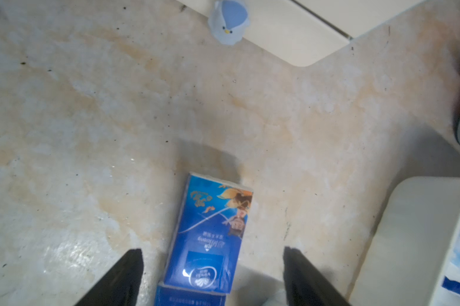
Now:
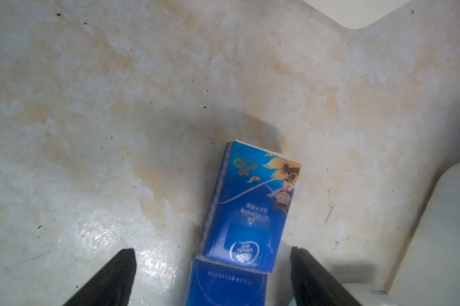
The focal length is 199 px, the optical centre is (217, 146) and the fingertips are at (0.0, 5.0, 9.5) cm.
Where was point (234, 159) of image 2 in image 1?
[191, 192]
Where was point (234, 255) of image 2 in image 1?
[193, 280]
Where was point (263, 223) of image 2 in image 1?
[219, 249]
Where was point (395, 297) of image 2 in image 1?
[357, 300]
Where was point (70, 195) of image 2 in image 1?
[36, 232]
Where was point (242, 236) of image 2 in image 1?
[200, 263]
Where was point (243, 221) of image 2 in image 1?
[200, 249]
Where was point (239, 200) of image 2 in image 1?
[196, 229]
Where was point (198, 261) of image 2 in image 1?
[160, 288]
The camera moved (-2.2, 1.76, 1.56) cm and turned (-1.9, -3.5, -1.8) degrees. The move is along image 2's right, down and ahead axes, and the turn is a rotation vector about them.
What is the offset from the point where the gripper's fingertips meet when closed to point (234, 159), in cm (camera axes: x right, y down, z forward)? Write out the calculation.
In image 1: (191, 192)
Lens distortion: small
With the camera's turn undone = (191, 192) rotated by (1.9, 3.5, 1.8) degrees = (202, 184)
Disparity in x = 202 - 234 = -32 px
Pixels from centre = 202 - 217 = -15 px
Depth = (focal length · move right - pixels from centre · move ahead) / disparity = (199 · (-2.2) - (-15) · 1.56) / (-32) = (-437.8 - (-23.4)) / (-32) = -414.4 / (-32) = 12.9 cm
Right of the camera = (x - centre x) · depth / focal length = (234 - 217) · 12.9 / 199 = 1.1 cm
Down from the camera = (y - centre y) · depth / focal length = (159 - 146) · 12.9 / 199 = 0.8 cm
From the fingertips = (right, down, depth) - fingertips = (1.1, 0.8, 12.9) - (0.0, 5.0, 9.5) = (1.1, -4.2, 3.4) cm
Would the fingertips close on that exact spot? no
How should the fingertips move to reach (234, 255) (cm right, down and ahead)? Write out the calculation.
In image 1: (193, 280)
Lens distortion: small
With the camera's turn undone = (193, 280) rotated by (1.9, 3.5, 1.8) degrees = (202, 269)
Disparity in x = 202 - 234 = -32 px
Pixels from centre = 202 - 217 = -15 px
Depth = (focal length · move right - pixels from centre · move ahead) / disparity = (199 · (-2.2) - (-15) · 1.56) / (-32) = (-437.8 - (-23.4)) / (-32) = -414.4 / (-32) = 12.9 cm
Right of the camera ≈ 1.1 cm
Down from the camera ≈ 6.6 cm
From the fingertips = (right, down, depth) - fingertips = (1.1, 6.6, 12.9) - (0.0, 5.0, 9.5) = (1.1, 1.6, 3.4) cm
Would the fingertips close on that exact spot? no
